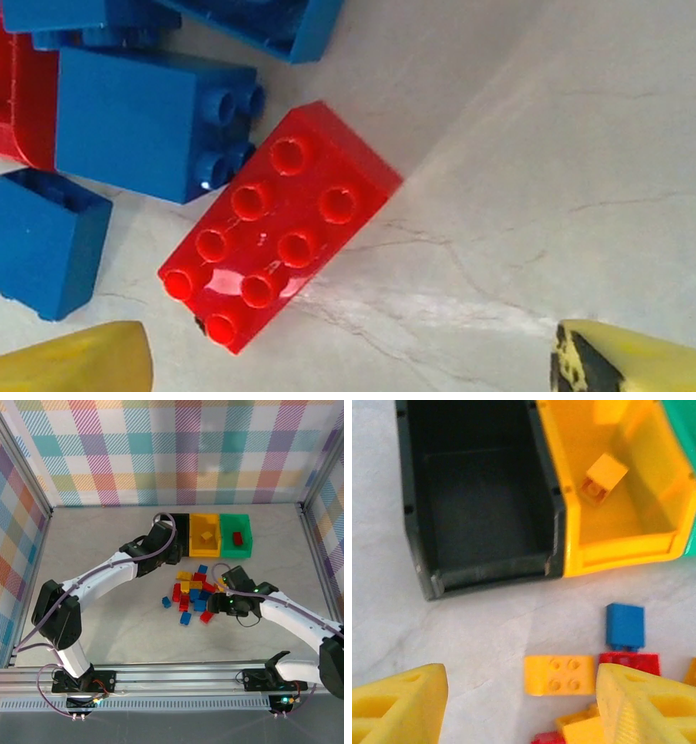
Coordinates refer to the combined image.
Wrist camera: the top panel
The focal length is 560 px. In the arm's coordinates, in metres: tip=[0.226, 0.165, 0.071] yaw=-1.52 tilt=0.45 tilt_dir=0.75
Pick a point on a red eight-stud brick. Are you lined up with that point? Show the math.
Red eight-stud brick: at (279, 221)
Spot straight below the gripper: (414, 244)
Gap right in the image ≈ -0.030 m
Gap up in the image ≈ 0.010 m
Image right, in the arm's axes = (cos(yaw), sin(yaw)) = (cos(-1.52), sin(-1.52)) = (0.051, -0.999)
Image up, in the arm's axes = (-sin(yaw), cos(yaw)) = (0.999, 0.051)
Move = gap right · image right + gap up · image up = -0.030 · (0.051, -0.999) + 0.010 · (0.999, 0.051) = (0.008, 0.030) m
Target = tip + move = (0.226, 0.165) + (0.008, 0.030) = (0.234, 0.195) m
Length of the move = √(0.008² + 0.030²) = 0.031 m
Lined up (within 0.02 m)? 0.031 ≥ 0.02, so no
